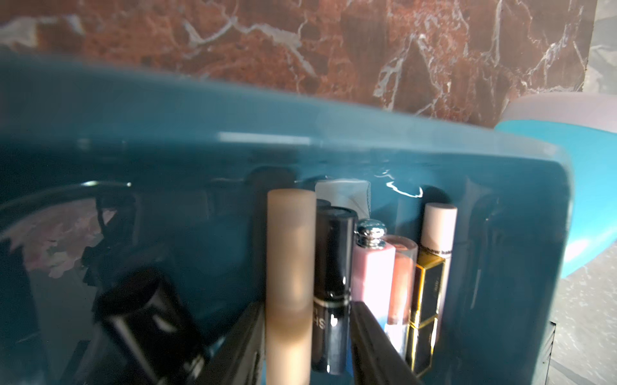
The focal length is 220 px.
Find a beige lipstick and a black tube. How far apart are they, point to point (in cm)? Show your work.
Beige lipstick: at (290, 266), depth ≈ 8.4 cm
Black tube: at (334, 266), depth ≈ 9.7 cm
Offset across the image ≈ 1.9 cm
Depth offset = 9.7 - 8.4 = 1.3 cm
Distance = √(offset across the image² + depth offset²) = √(1.9² + 1.3²) = 2.3 cm
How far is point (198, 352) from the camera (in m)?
0.079
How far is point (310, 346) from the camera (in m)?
0.098
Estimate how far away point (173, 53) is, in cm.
7.2
